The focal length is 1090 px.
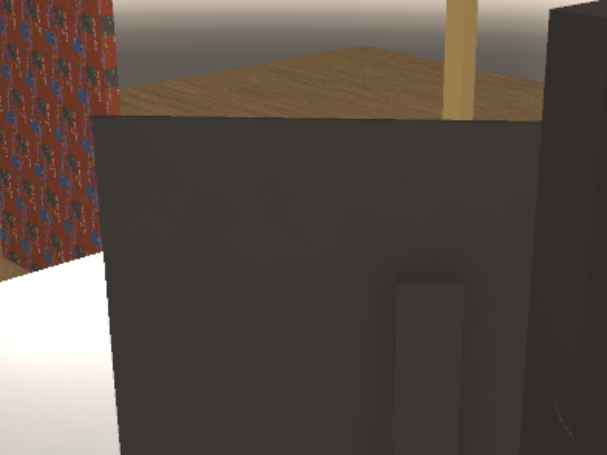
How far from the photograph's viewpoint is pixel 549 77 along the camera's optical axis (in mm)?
302

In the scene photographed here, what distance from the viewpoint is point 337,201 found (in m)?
0.880

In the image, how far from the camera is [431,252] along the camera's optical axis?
0.890 metres

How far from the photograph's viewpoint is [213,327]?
0.926 m

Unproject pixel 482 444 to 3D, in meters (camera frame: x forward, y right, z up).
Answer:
(0.952, 0.158, -0.193)

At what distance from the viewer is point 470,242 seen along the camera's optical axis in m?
0.885

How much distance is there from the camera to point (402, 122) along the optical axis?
0.853 metres

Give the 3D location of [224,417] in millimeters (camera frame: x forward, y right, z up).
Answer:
(956, -68, -166)

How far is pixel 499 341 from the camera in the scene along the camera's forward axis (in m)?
0.915

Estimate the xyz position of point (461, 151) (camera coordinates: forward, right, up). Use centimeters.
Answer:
(85.9, 12.5, 6.0)

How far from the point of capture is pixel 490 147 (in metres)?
0.856

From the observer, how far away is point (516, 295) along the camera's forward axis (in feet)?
2.950

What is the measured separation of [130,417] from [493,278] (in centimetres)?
33.7

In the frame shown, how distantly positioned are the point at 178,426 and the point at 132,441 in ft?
0.145
